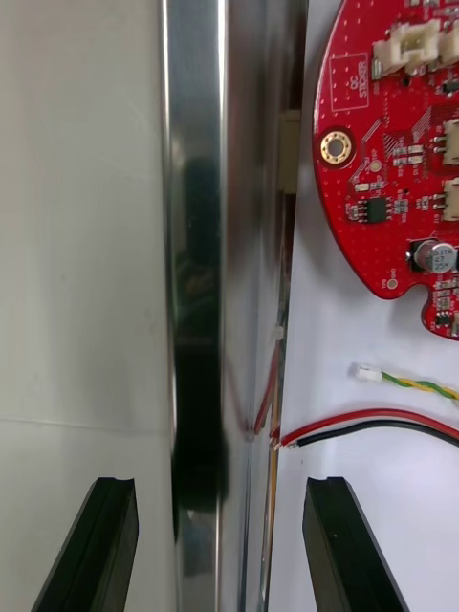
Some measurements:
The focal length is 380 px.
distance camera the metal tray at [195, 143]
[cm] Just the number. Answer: 6.1
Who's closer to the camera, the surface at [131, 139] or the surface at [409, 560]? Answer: surface at [131, 139]
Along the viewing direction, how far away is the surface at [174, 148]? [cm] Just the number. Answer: 6.2
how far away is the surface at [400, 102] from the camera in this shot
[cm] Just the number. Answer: 7.1
